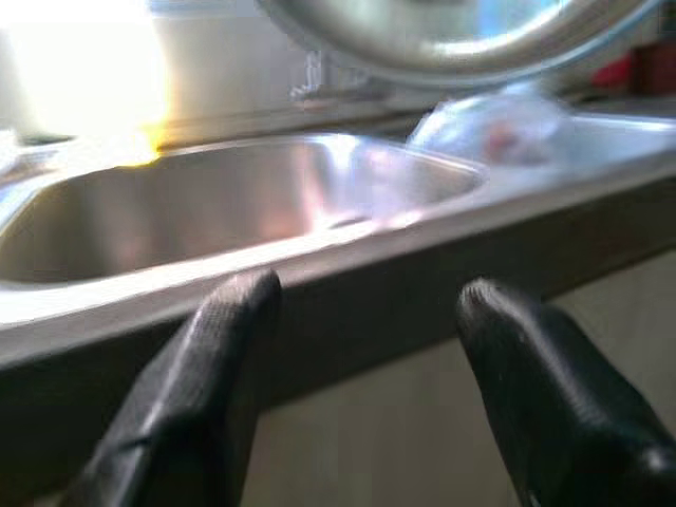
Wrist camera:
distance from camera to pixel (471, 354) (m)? 0.097 meters
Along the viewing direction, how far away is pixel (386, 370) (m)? 0.305 meters
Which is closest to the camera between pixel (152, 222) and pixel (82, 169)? Pixel (82, 169)
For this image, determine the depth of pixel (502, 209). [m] 0.308 meters
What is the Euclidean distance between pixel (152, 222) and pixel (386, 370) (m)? 0.468 meters
